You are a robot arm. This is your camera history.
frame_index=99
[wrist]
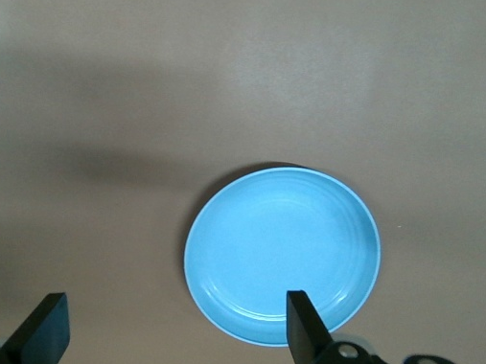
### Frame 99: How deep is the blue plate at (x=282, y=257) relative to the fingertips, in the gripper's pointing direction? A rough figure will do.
22 centimeters

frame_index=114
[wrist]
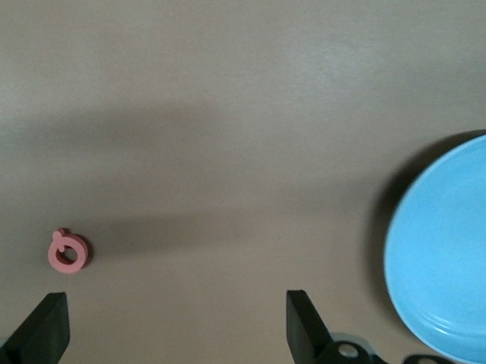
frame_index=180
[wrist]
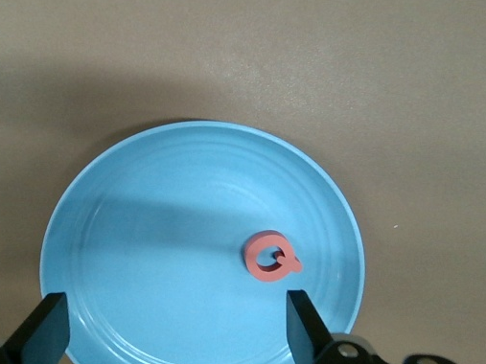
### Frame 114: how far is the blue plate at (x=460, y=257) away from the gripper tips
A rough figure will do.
27 centimeters

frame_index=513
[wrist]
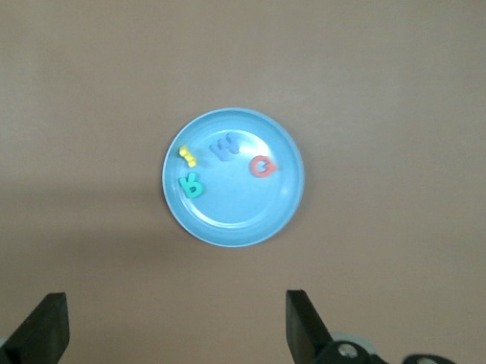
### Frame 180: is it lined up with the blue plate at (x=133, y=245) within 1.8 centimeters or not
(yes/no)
no

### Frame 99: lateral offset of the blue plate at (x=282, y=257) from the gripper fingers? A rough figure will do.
10 centimeters right

